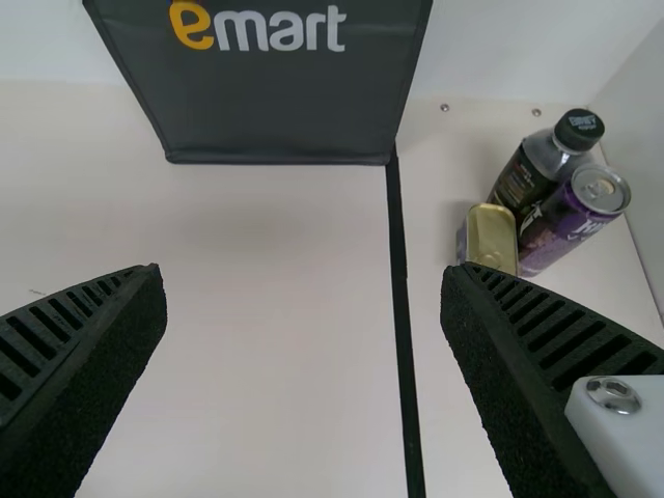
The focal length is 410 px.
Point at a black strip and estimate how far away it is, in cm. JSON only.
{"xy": [395, 215], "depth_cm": 51.8}
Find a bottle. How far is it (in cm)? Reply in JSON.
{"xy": [550, 155], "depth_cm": 40.4}
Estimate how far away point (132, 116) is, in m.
0.56
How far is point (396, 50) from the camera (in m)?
0.38
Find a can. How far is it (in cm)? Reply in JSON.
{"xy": [593, 197], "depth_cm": 36.2}
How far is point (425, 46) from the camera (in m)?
0.53
